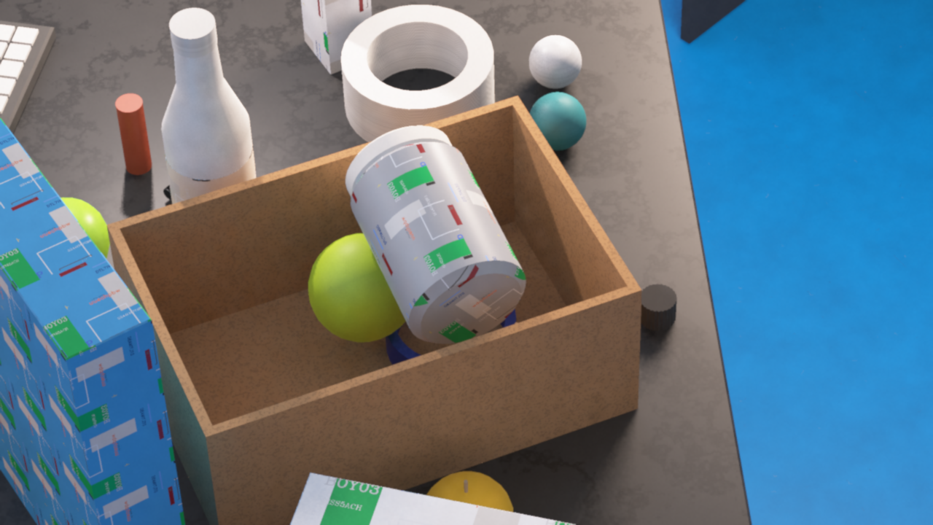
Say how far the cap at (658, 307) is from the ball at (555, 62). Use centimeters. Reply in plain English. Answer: My estimate is 25 centimetres.
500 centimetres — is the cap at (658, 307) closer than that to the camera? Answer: Yep
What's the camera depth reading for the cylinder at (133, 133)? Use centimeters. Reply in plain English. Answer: About 203 centimetres.
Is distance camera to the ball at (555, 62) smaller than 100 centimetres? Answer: Nope
